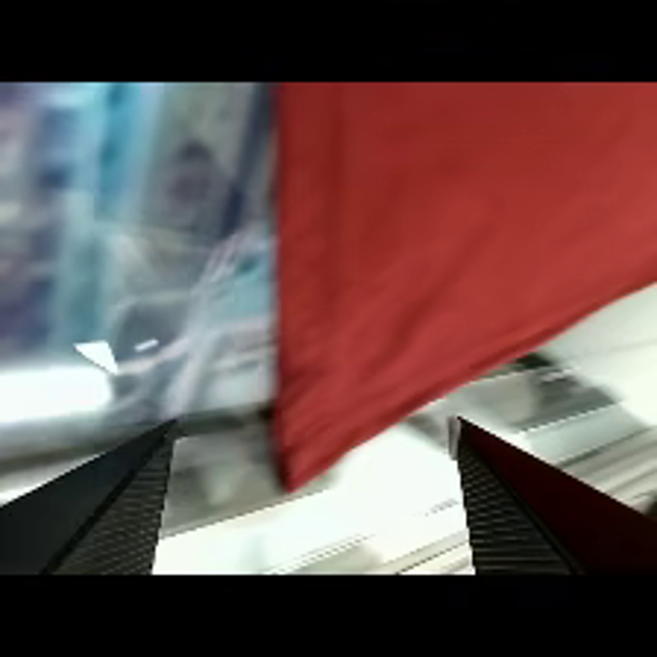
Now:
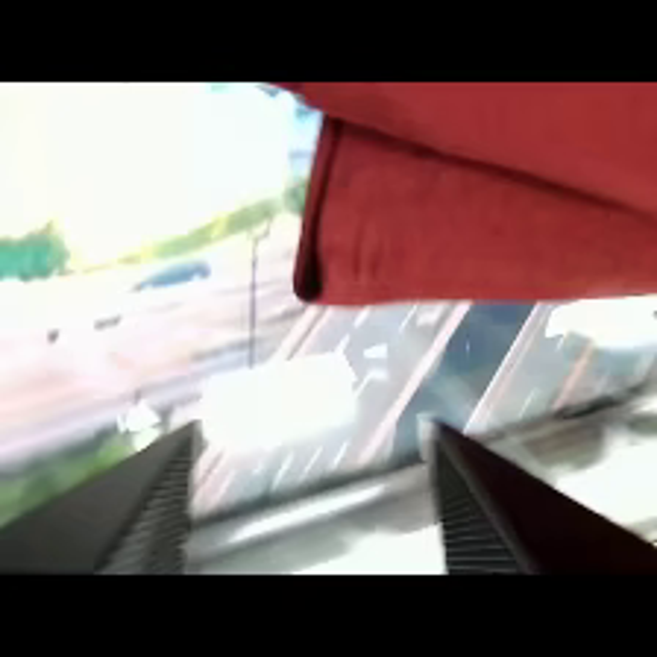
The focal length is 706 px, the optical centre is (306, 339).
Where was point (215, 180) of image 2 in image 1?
out of view
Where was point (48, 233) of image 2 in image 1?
out of view
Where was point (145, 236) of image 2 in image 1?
out of view
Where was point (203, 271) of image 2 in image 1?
out of view
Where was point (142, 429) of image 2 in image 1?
out of view
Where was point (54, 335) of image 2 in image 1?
out of view
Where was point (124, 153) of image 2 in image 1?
out of view
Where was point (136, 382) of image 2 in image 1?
out of view
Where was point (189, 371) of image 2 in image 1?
out of view
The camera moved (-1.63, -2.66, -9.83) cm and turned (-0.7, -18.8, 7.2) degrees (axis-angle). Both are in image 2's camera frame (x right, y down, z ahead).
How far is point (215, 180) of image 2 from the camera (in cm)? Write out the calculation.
Same point in image 1: out of view, so can't triangulate
Estimated depth ≈ 18.3 cm
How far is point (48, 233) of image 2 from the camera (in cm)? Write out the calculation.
Same point in image 1: out of view, so can't triangulate
Estimated depth ≈ 17.3 cm
